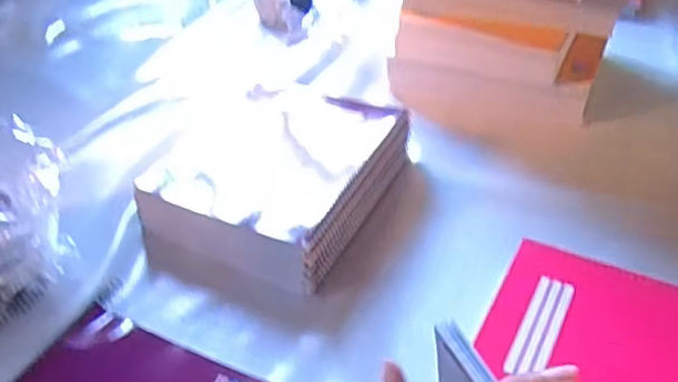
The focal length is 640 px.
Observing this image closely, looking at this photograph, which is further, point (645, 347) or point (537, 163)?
point (537, 163)

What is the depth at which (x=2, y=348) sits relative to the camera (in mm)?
568

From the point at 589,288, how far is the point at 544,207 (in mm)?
172

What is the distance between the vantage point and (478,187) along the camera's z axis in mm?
736

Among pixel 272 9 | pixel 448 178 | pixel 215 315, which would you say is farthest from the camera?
pixel 272 9

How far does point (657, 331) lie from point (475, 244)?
0.578 ft

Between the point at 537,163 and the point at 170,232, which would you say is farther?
the point at 537,163

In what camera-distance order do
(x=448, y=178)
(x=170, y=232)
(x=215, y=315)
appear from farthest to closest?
(x=448, y=178)
(x=170, y=232)
(x=215, y=315)

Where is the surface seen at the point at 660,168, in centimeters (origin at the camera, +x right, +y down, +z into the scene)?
(35.8, -2.6, 74.2)

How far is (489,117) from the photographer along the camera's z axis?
2.666 ft

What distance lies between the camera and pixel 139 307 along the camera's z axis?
569 mm

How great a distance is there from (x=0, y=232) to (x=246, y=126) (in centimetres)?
32.5

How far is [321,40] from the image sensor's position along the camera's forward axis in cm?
96.3

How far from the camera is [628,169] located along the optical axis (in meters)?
0.760

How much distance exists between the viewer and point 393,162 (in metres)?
0.745

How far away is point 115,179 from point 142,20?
0.412 m

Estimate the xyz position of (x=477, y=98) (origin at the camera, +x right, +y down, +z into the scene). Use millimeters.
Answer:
(172, -116, 811)

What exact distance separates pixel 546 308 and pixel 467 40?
1.241ft

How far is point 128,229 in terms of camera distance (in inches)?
26.17

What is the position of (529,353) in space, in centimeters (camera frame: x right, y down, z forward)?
(14.6, 12.5, 50.4)

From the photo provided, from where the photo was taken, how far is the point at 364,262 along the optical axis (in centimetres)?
62.4

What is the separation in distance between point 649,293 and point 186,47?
0.733 metres
